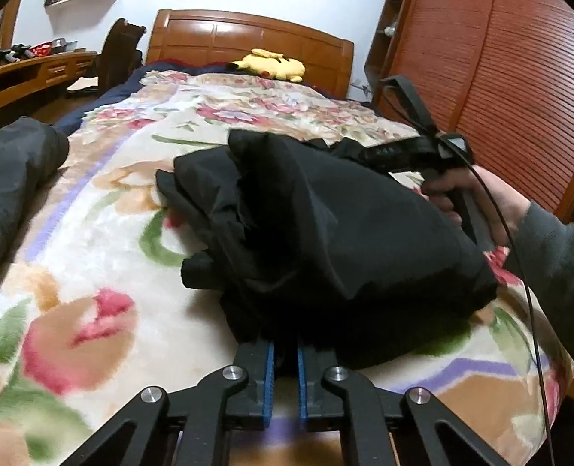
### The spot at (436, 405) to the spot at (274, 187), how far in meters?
0.099

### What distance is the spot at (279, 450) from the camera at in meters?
0.091

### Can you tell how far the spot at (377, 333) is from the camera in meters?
0.114

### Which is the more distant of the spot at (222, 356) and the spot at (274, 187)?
spot at (222, 356)

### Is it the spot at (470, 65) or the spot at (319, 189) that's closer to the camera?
spot at (319, 189)

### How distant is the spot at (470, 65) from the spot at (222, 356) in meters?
1.453

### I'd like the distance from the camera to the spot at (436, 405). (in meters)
0.057

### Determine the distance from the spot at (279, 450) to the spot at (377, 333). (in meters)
0.072

